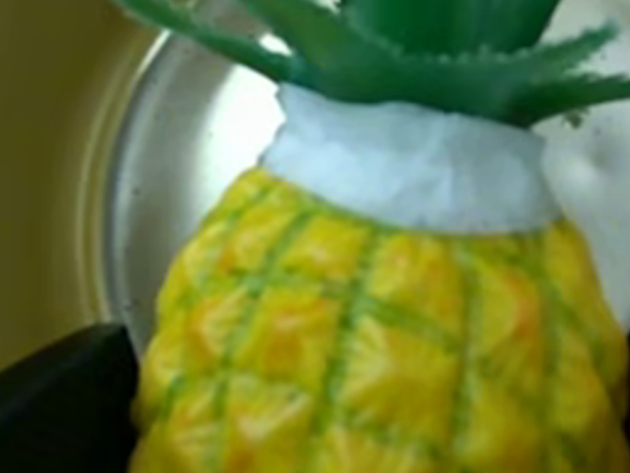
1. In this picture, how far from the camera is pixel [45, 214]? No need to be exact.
Roughly 0.17m.
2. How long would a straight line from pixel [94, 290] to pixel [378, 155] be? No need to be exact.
Roughly 0.09m.
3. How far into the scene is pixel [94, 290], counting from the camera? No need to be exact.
Roughly 0.17m.
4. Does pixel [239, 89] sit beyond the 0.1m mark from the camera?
Yep.
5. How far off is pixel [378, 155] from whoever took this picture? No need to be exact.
Roughly 0.10m.
